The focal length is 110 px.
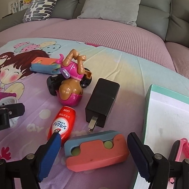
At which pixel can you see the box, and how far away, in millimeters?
(147, 102), 146 millimeters

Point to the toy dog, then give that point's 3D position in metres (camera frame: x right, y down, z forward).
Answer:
(71,86), at (-0.031, -0.011, 0.150)

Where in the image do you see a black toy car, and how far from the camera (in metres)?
(53, 84), 0.167 metres

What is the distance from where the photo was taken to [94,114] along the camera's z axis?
0.126 meters

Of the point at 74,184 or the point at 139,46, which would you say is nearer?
the point at 74,184

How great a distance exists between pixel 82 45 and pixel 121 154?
0.987 feet

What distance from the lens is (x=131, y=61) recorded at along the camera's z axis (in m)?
0.262

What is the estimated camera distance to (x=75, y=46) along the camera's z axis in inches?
11.83

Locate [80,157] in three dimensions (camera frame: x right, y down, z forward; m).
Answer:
(-0.015, 0.065, 0.103)

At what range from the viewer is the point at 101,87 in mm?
142

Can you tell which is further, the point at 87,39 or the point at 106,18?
the point at 106,18

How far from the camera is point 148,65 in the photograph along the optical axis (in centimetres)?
25.9

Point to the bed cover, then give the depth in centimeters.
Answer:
(128, 62), 25.7 centimeters

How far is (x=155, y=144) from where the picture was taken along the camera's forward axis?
0.125 meters

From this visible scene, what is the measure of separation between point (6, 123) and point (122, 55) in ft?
0.941

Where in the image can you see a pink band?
[183, 148]

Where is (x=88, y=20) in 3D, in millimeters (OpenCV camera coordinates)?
(-37, -446, 577)

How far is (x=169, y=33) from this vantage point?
0.618m

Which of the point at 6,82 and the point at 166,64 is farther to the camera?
the point at 166,64

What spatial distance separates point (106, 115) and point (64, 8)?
3.605ft

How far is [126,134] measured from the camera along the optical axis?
13.8 centimetres

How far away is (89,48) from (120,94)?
6.97 inches
